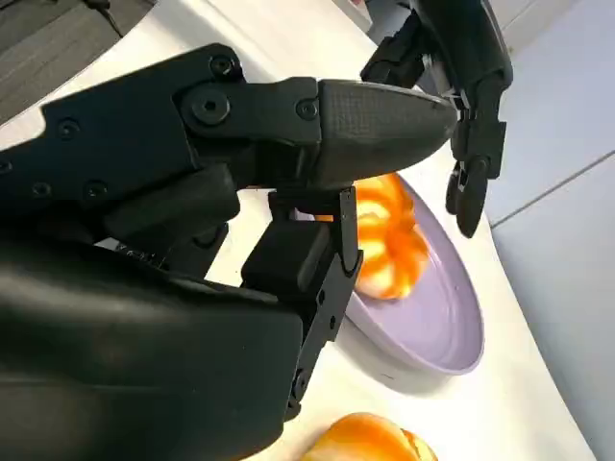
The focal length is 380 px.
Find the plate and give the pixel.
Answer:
(436, 322)

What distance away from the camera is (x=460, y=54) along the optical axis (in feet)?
0.706

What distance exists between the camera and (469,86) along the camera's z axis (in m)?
0.219

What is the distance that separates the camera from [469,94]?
220mm

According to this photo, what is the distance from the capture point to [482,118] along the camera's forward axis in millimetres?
222

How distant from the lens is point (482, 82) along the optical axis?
0.712 ft

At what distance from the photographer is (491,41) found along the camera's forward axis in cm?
20.9

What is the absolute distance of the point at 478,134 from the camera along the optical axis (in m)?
0.225
